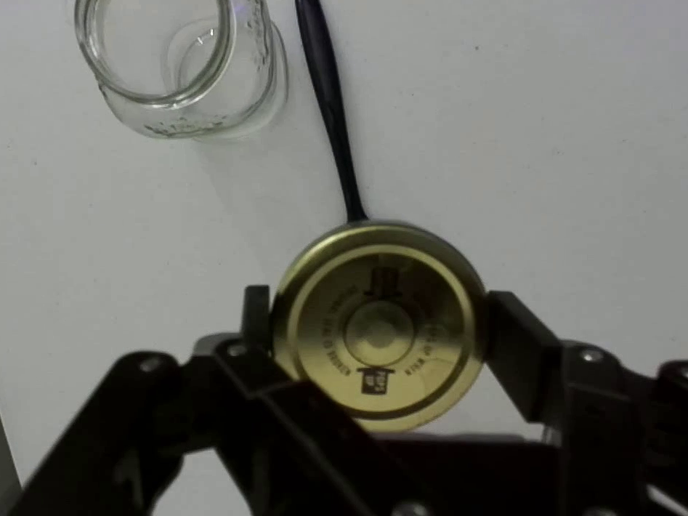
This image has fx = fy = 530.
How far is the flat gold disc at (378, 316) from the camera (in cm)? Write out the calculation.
True size: about 6.4 cm
Edge pixels: (295, 258), (473, 382)
Apparent size = sqrt((473 - 295)^2 + (382 - 258)^2) = 217 px
Distance = focal length * true size / apparent size = 530 * 6.4 / 217 = 15.6 cm
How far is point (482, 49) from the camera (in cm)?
35.2
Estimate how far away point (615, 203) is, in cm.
36.1
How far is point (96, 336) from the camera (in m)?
0.419
